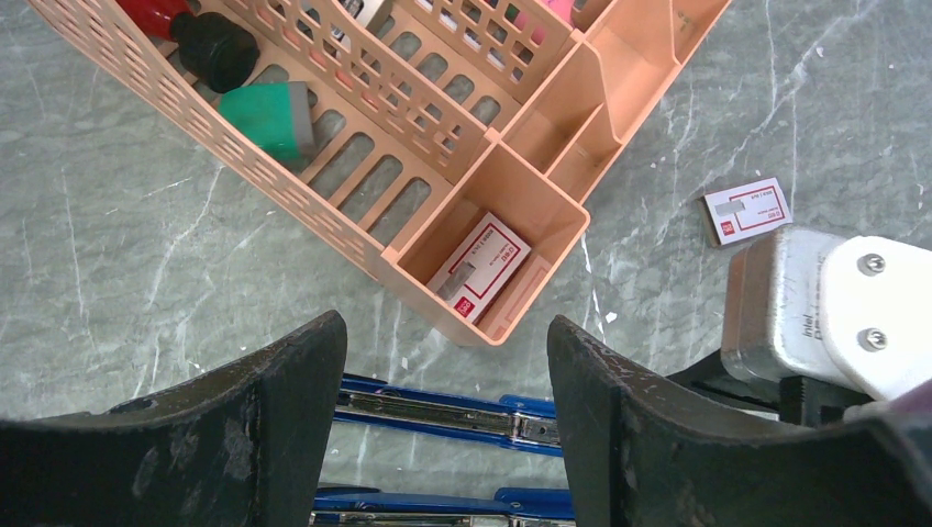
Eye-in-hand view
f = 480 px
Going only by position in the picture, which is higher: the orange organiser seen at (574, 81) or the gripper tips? In the picture, the orange organiser seen at (574, 81) appears higher than the gripper tips.
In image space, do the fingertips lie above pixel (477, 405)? Yes.
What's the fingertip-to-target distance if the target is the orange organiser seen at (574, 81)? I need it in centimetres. Distance from the claw tips to the orange organiser seen at (574, 81) is estimated at 19.8 centimetres.
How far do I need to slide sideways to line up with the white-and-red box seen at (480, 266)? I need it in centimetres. The TCP must translate sideways to align with the white-and-red box seen at (480, 266), by 1.5 centimetres to the right.
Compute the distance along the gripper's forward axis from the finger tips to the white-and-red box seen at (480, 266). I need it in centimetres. The along-axis distance from the fingertips to the white-and-red box seen at (480, 266) works out to 10.9 centimetres.
